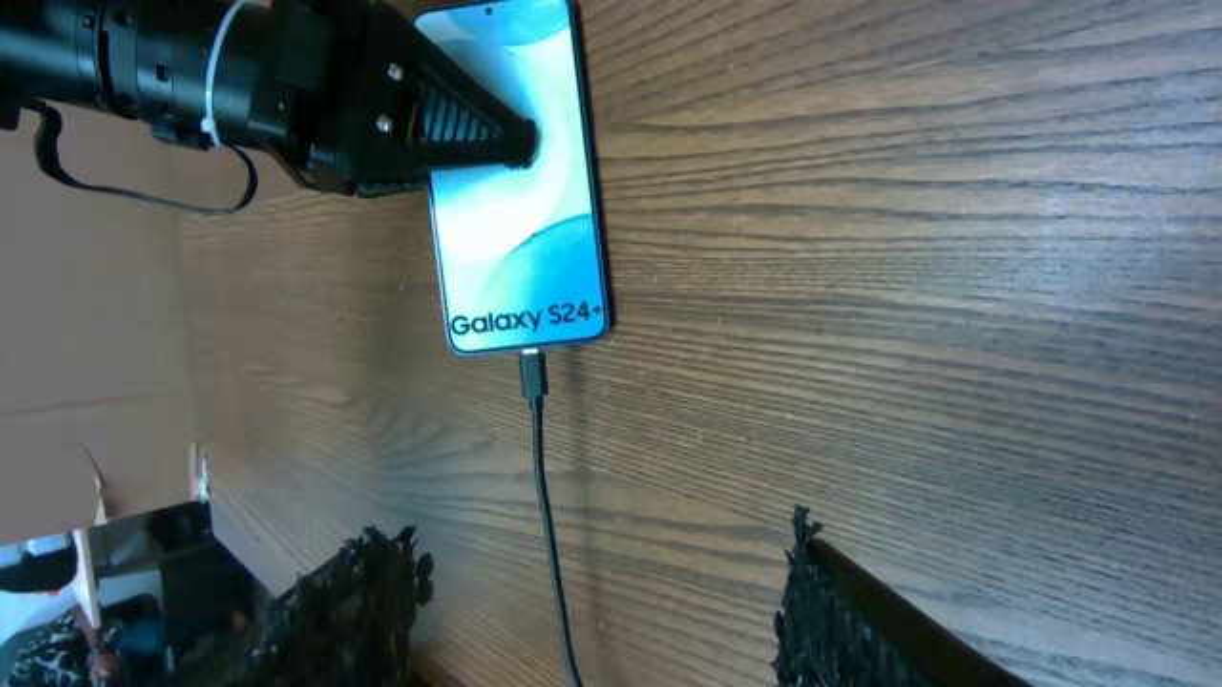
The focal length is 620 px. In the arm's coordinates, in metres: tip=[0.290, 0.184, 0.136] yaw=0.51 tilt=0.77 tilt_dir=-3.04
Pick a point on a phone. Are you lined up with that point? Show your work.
Phone: at (516, 216)
Spot straight below the gripper: (903, 399)
Gap right in the image ≈ -0.169 m
Gap up in the image ≈ 0.063 m
Image right, in the arm's axes = (cos(yaw), sin(yaw)) = (cos(0.51), sin(0.51)) = (0.873, 0.488)
Image up, in the arm's axes = (-sin(yaw), cos(yaw)) = (-0.488, 0.873)
Move = gap right × image right + gap up × image up = -0.169 × (0.873, 0.488) + 0.063 × (-0.488, 0.873) = (-0.178, -0.027) m
New position = tip + move = (0.290, 0.184) + (-0.178, -0.027) = (0.112, 0.157) m
Length of the move = √((-0.178)² + (-0.027)²) = 0.180 m
Lined up (within 0.02 m)? 0.180 ≥ 0.02, so no
